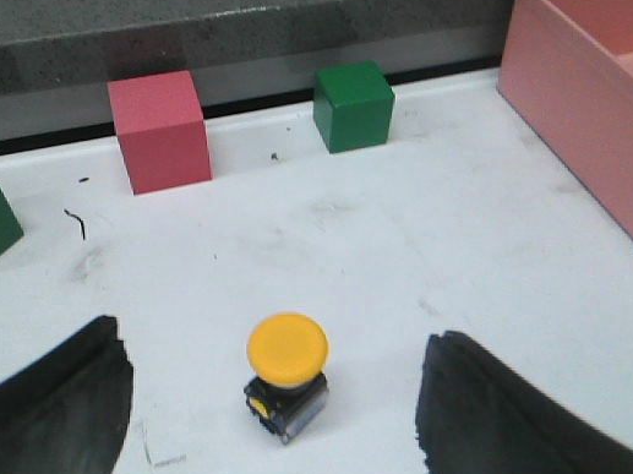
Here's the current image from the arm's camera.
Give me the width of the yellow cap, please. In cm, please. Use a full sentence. Side to side, the width of the yellow cap is about 3.7 cm.
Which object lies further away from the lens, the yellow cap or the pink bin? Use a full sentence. Between the yellow cap and the pink bin, the greater distance from the camera belongs to the pink bin.
